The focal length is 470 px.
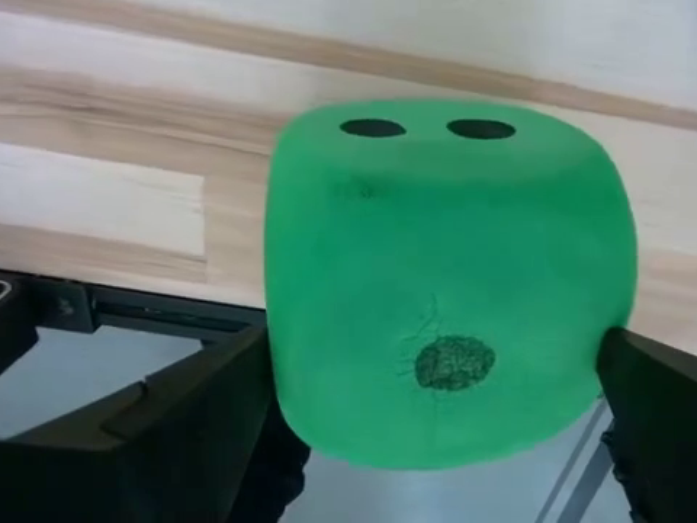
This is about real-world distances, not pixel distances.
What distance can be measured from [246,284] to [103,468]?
139mm

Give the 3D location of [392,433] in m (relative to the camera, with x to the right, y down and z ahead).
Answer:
(0.010, 0.038, 0.103)

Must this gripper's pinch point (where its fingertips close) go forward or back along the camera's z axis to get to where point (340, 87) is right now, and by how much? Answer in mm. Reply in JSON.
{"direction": "forward", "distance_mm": 45}

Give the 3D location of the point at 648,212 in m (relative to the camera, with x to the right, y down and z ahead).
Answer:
(0.106, -0.017, 0.157)

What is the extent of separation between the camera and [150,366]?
0.223m

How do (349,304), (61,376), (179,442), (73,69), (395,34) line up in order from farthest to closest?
(61,376), (73,69), (395,34), (349,304), (179,442)

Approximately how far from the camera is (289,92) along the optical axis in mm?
155

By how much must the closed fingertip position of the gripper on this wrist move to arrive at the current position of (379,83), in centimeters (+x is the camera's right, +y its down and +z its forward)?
(-1.2, -7.6, 4.3)

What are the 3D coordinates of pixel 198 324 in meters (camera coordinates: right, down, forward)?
(-0.063, 0.027, 0.207)

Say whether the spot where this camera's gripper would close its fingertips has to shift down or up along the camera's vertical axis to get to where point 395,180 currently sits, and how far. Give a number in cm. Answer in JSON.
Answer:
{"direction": "up", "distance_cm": 3.5}

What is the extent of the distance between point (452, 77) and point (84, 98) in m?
0.122

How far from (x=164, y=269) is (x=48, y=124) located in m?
0.063

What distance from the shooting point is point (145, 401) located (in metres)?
0.071

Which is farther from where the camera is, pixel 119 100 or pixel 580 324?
pixel 119 100

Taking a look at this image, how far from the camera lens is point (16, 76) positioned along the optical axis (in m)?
0.166

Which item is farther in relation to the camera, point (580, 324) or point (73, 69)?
point (73, 69)

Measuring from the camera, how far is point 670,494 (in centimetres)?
7.8

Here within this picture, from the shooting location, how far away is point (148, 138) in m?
0.170

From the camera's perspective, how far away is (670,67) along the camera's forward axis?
5.30 inches

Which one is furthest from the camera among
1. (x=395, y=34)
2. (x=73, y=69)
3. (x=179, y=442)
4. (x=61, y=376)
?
(x=61, y=376)

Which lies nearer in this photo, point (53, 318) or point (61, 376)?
point (53, 318)

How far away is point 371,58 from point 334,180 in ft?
0.235

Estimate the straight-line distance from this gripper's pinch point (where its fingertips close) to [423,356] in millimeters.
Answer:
13

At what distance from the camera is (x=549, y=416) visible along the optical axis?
105 millimetres

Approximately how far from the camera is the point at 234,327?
0.673 ft

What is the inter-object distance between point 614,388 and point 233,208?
0.452ft

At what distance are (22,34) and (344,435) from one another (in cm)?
16.0
